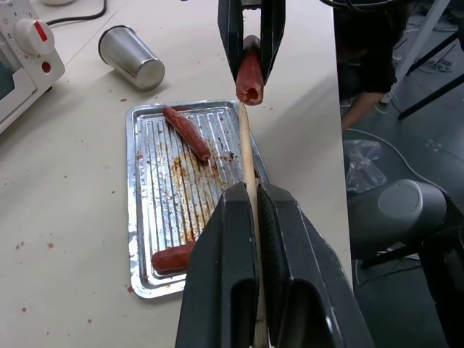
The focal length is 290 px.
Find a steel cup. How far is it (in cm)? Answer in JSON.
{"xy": [130, 58], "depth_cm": 35.7}
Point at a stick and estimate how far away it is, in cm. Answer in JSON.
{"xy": [246, 148], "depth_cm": 12.1}
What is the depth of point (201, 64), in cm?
42.8
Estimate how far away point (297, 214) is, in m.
0.073
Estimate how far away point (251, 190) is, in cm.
9.9
